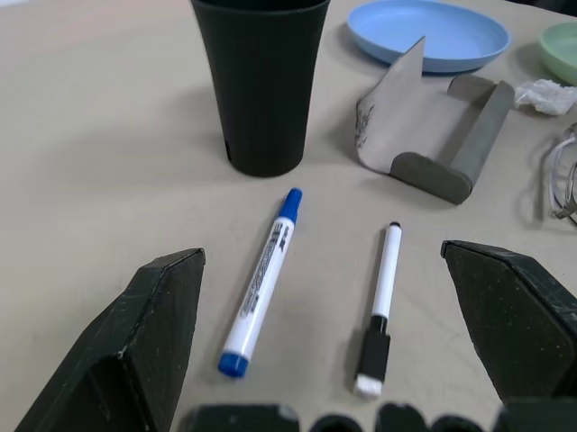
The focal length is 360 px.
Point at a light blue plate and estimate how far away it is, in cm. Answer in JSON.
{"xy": [465, 40], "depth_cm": 44.0}
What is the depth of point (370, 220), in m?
0.235
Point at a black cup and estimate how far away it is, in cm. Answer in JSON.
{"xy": [261, 42], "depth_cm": 18.4}
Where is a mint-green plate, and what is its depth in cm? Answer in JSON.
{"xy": [557, 40], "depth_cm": 44.4}
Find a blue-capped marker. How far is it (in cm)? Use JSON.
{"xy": [241, 342], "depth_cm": 16.8}
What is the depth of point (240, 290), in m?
0.199
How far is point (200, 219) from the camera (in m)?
0.232
